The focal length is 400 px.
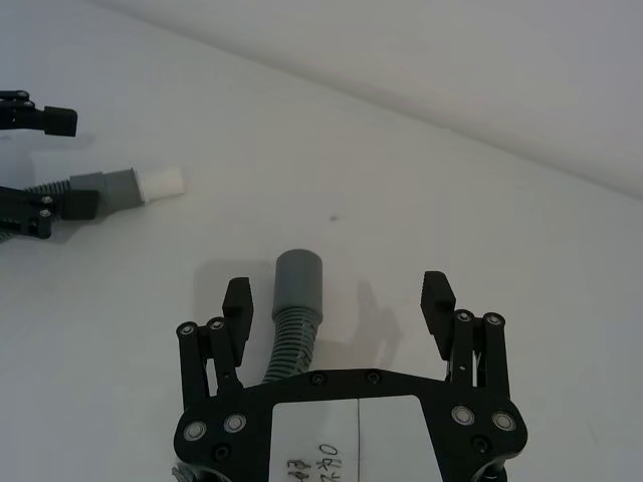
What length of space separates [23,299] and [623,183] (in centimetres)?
46.2

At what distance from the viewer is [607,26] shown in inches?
11.00

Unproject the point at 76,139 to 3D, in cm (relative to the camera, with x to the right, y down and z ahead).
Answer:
(-18.1, -7.5, 28.7)

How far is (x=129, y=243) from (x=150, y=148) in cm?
8.8

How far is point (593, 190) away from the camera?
1.093ft

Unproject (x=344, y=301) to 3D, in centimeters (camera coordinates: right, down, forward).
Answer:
(1.2, 3.7, 23.8)

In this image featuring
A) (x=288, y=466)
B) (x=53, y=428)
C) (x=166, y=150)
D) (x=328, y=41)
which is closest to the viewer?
(x=288, y=466)

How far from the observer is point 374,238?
0.891 feet

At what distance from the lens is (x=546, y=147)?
361 mm

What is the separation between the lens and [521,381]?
223mm

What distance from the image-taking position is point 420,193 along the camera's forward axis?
30.5 cm

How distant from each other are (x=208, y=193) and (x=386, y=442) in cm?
21.6

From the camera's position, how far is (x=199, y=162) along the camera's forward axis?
0.290 meters

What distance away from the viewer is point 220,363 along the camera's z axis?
13.5 cm

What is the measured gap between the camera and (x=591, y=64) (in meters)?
0.300

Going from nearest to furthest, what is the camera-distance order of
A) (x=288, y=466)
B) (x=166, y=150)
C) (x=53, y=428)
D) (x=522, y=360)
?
1. (x=288, y=466)
2. (x=53, y=428)
3. (x=522, y=360)
4. (x=166, y=150)

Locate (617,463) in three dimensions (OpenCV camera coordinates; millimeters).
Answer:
(152, 115, 203)

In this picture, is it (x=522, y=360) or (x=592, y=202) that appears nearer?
(x=522, y=360)

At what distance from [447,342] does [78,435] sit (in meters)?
0.170

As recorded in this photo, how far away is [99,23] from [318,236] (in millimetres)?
325

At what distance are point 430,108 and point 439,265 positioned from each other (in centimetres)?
19.1

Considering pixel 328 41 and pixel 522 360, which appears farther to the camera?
pixel 328 41

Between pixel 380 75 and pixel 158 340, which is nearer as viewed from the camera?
pixel 158 340
